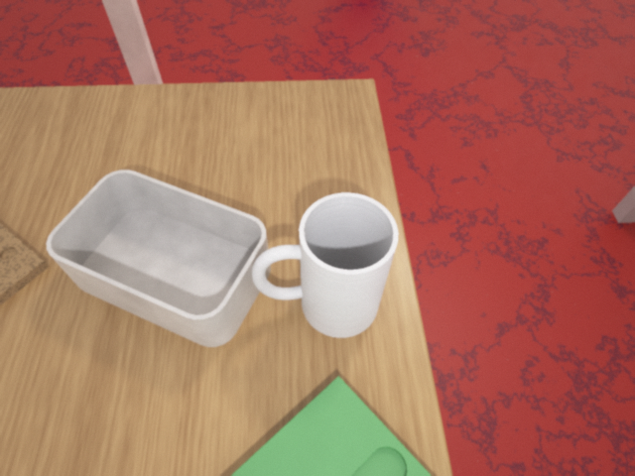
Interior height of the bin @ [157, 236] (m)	0.052
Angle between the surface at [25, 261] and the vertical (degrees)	90
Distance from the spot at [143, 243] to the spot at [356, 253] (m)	0.199
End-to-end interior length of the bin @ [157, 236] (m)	0.153
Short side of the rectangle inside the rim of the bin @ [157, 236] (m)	0.093
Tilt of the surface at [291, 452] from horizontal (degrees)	0
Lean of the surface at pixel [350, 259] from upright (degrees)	0
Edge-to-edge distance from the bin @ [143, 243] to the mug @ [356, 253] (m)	0.007
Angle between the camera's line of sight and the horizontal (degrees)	56
